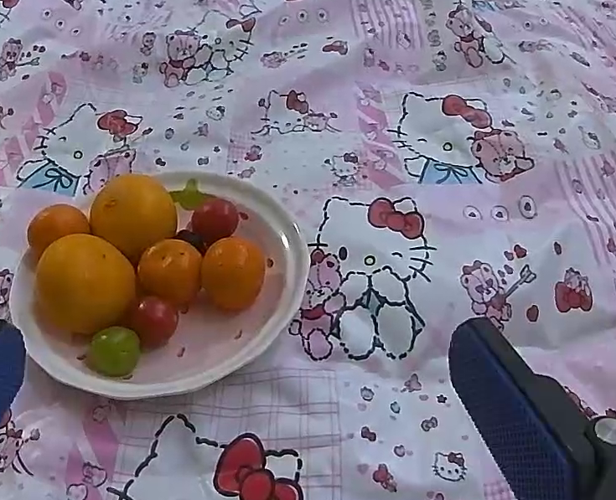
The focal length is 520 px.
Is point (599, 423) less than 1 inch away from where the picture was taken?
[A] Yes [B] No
[B] No
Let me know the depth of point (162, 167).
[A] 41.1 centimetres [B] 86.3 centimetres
[A] 41.1 centimetres
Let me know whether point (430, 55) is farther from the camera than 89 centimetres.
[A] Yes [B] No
[B] No
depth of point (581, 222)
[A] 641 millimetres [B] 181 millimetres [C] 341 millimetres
[C] 341 millimetres
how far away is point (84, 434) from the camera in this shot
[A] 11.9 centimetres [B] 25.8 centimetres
[B] 25.8 centimetres
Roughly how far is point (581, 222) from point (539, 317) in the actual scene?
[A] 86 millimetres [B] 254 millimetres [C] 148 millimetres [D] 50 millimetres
[A] 86 millimetres
